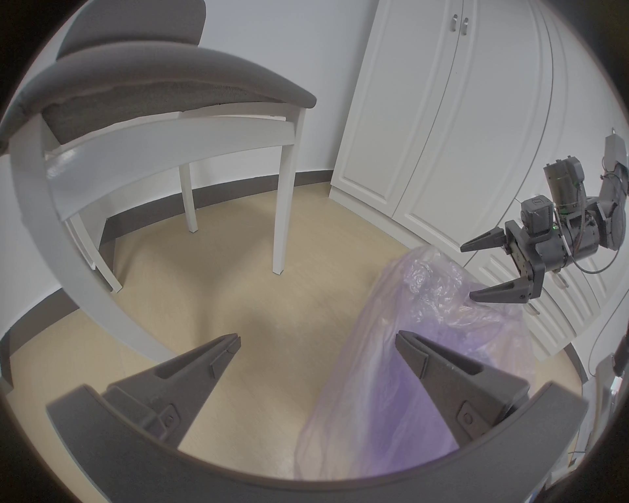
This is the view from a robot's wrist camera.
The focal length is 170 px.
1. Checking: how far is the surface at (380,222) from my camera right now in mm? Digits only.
818
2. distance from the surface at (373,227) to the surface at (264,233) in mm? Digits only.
537
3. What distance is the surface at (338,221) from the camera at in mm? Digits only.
802
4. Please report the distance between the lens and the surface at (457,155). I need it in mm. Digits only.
461
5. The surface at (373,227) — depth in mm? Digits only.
836
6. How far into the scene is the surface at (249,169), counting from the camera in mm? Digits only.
740
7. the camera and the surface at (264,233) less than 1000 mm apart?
Yes
